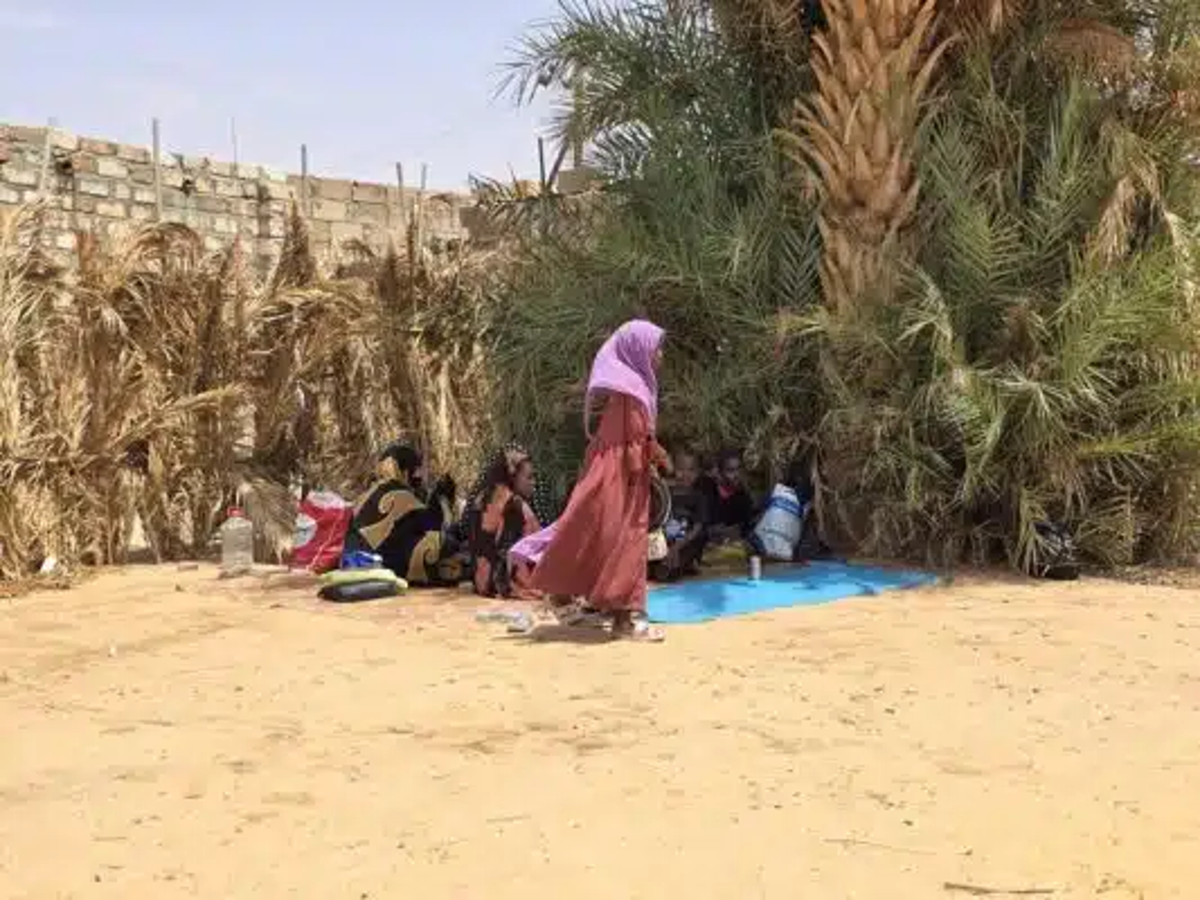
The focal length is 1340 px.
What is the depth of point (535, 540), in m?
7.30
